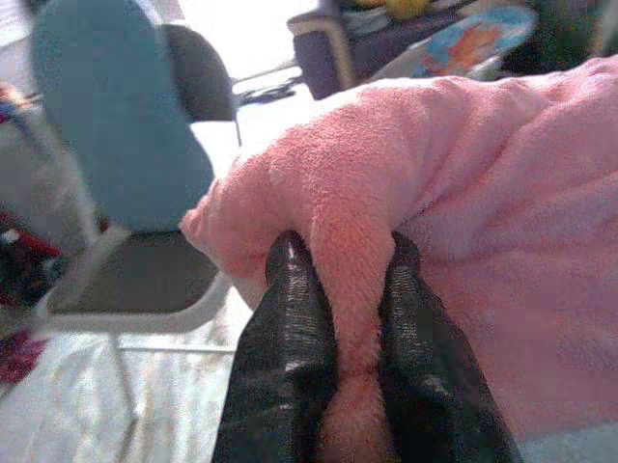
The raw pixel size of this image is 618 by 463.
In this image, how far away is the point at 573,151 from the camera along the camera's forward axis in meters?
0.107

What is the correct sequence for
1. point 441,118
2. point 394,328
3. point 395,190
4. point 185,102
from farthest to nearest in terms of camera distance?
point 185,102 > point 441,118 > point 395,190 > point 394,328

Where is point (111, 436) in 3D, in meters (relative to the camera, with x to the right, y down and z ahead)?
(-0.487, 0.495, 0.945)

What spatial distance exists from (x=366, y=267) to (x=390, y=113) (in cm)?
4.7

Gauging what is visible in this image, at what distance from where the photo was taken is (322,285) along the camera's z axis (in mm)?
68

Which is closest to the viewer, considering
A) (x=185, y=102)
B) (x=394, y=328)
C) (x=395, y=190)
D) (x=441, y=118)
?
(x=394, y=328)

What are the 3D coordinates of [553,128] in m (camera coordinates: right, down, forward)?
(0.067, -0.029, 0.108)

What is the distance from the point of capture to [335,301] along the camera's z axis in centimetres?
6.5

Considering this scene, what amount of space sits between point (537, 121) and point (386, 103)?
0.046m

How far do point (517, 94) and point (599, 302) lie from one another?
0.061 metres

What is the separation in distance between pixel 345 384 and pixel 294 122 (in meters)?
0.064

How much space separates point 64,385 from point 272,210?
4.260 ft

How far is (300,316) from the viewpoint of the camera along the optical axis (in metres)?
0.062

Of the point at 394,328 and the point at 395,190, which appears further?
the point at 395,190

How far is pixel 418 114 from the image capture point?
3.82 inches

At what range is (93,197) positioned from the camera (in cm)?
81.6

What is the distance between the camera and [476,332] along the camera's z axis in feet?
0.309

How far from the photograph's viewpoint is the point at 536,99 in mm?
115

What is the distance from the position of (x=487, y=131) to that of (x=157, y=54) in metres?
0.712

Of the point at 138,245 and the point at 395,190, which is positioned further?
the point at 138,245

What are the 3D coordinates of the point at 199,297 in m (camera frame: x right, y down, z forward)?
(-0.184, 0.106, 0.635)

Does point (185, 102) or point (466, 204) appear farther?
point (185, 102)

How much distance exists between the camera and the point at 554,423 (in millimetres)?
85
